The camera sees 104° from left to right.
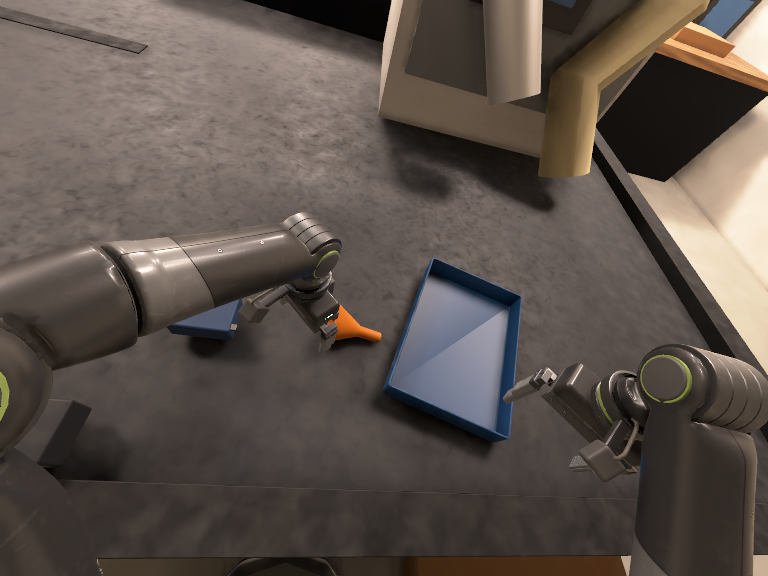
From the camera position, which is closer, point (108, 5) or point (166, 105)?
point (166, 105)

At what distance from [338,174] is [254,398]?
77.5 cm

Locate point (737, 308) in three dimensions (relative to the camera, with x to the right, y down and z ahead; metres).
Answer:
(3.083, 0.179, 2.649)

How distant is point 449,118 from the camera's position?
4.419 feet

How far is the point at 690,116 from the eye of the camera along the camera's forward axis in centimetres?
311.3

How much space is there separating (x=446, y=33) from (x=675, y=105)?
136.64 inches

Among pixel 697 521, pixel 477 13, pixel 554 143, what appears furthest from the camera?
pixel 554 143

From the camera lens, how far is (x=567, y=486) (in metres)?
0.667

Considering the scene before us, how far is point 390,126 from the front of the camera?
1327 mm

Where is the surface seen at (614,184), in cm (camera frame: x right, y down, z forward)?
(112.3, -50.4, 147.9)

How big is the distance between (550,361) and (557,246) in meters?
0.501

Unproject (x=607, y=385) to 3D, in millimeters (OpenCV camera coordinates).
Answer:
(238, 104, 323)

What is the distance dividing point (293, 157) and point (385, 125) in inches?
19.12

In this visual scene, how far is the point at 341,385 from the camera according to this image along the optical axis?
2.206ft

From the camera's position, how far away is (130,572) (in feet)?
3.309

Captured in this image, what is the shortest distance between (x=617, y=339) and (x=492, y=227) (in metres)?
0.530

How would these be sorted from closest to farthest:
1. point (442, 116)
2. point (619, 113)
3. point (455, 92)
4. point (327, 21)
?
point (455, 92), point (442, 116), point (327, 21), point (619, 113)

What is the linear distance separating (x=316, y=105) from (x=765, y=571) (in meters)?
3.055

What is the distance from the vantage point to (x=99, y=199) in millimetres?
787

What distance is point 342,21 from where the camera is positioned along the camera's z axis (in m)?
1.765

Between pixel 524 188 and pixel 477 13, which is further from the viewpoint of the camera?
pixel 524 188

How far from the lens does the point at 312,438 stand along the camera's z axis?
23.74 inches
